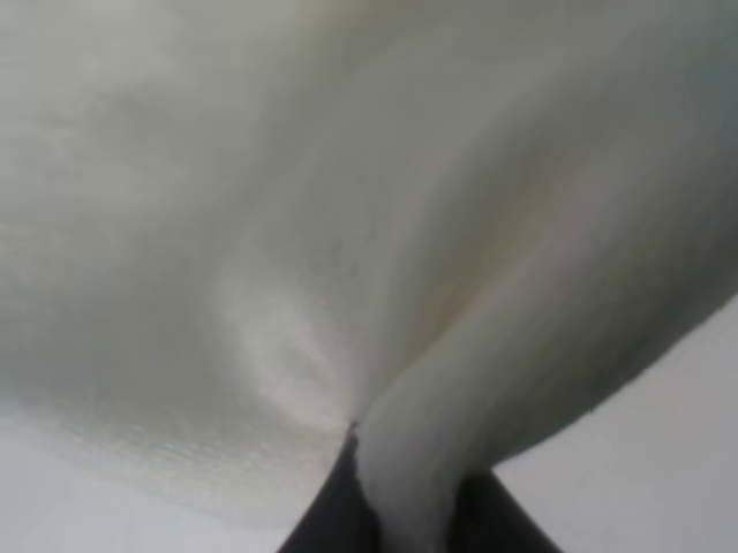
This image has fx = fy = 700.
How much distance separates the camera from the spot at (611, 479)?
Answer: 20.1 cm
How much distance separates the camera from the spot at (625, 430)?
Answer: 19.6 cm
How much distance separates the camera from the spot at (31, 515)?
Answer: 21.0 cm
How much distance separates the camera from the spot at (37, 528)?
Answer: 21.2 cm
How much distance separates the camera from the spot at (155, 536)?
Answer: 21.0 cm
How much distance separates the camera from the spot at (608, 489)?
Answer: 20.2 cm
